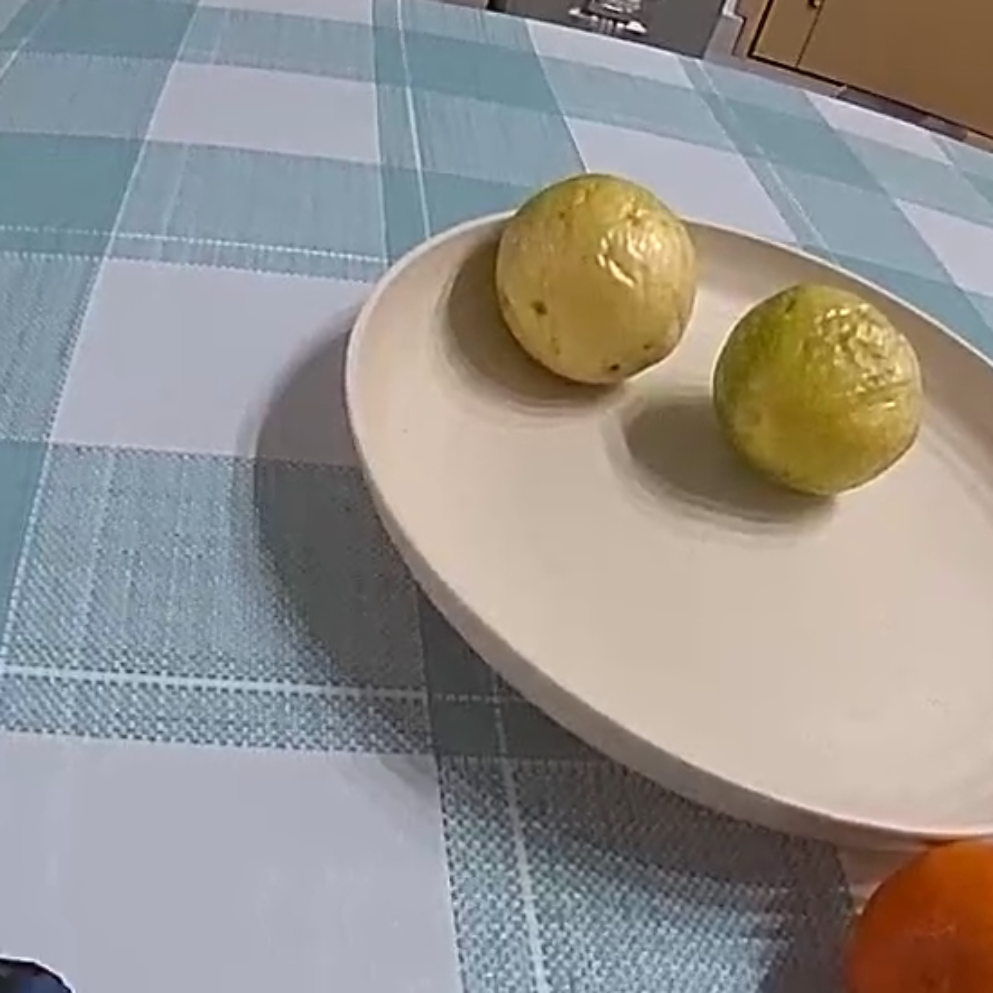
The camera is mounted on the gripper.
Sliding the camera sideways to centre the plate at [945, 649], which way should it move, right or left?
right
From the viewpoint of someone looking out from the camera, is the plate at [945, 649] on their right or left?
right
